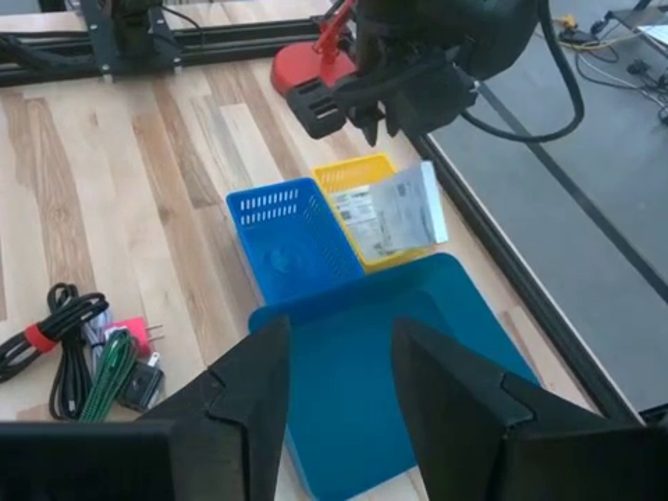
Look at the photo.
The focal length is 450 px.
The camera sees the point at <92, 117> at a depth of 61.8 cm.
Ranking the point at <388, 95> and the point at <626, 308> by depth, the farther comes out as the point at <626, 308>.
From the look of it, the point at <512, 219> is 198.5 cm from the camera.
Looking through the camera, the point at <465, 231> is about 64.8 cm away.
The real-world distance between the point at <388, 95> and the point at <606, 138> is approximately 255.6 cm.
Checking the point at <386, 32> against the point at <606, 138>, the one with less depth is the point at <386, 32>.
A straight line from the point at <512, 219> to the point at <386, 32> would be 179.4 cm long.
